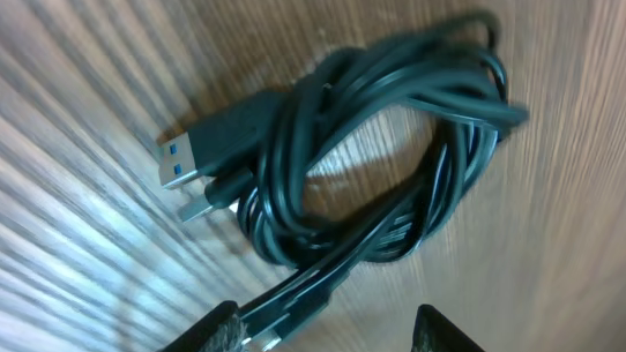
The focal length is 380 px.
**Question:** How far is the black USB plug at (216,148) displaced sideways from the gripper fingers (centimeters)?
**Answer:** left 3 cm

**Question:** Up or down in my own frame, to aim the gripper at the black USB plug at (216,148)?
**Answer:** up

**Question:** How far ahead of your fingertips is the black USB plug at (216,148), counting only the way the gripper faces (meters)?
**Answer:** 0.02 m

